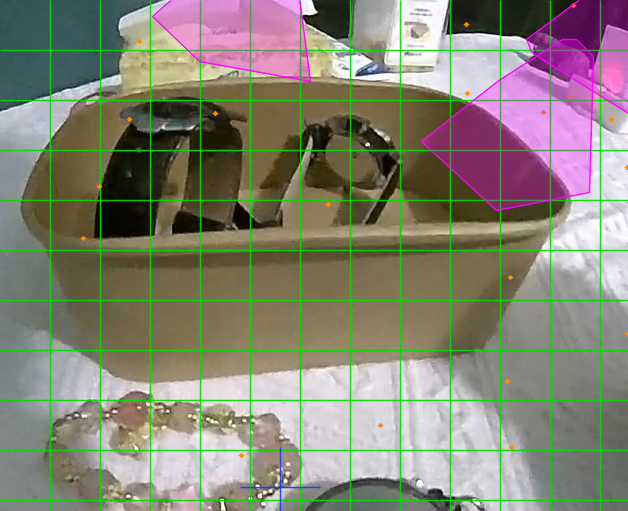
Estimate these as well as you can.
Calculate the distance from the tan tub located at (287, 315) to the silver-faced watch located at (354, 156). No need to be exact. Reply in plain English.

Just about 10cm.

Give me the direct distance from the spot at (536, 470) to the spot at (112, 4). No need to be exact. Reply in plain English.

Roughly 40cm in a straight line.

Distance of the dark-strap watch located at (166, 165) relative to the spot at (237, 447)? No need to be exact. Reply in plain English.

Close to 8cm.

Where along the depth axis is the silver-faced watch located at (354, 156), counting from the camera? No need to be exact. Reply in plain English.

That's 22cm.

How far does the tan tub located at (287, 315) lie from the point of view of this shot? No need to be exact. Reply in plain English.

Looks like 15cm.

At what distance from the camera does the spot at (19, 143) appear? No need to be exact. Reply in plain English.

31cm or so.

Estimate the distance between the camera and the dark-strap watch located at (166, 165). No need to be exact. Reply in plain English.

14cm, roughly.

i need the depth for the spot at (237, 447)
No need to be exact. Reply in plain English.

It's 14cm away.

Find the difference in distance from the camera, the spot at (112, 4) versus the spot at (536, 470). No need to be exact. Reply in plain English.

That's about 22cm.

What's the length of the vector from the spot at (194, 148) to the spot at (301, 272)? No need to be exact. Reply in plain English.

Somewhere around 7cm.

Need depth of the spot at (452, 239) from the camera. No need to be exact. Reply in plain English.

Maybe 13cm.

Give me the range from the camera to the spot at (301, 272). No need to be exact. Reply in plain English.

Somewhere near 14cm.

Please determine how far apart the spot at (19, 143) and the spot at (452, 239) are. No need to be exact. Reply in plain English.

About 29cm, straight-line.

